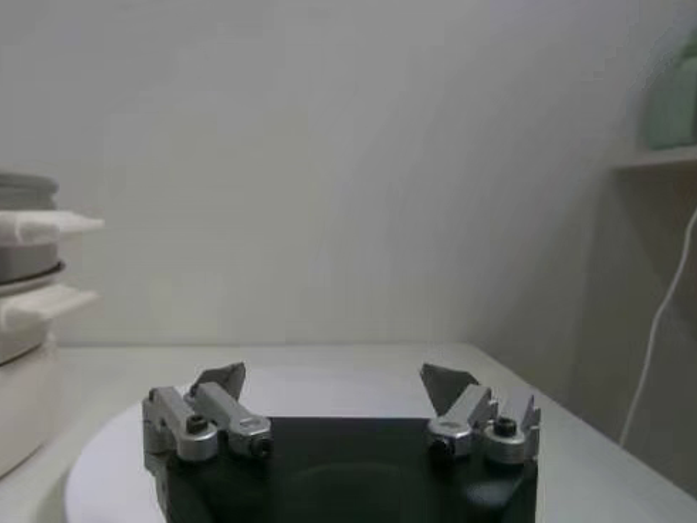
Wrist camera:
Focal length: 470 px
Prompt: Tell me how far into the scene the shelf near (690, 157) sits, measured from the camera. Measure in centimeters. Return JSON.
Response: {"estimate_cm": 58.4}

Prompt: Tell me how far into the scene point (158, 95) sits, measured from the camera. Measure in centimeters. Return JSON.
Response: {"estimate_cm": 61.8}

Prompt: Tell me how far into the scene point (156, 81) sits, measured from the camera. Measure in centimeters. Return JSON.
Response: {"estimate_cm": 61.4}

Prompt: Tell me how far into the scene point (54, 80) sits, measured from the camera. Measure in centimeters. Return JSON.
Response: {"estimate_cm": 59.7}

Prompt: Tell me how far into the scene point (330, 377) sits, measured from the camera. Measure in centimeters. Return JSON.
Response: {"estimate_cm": 53.6}

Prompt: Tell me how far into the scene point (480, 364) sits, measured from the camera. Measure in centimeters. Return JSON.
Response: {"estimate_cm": 61.9}

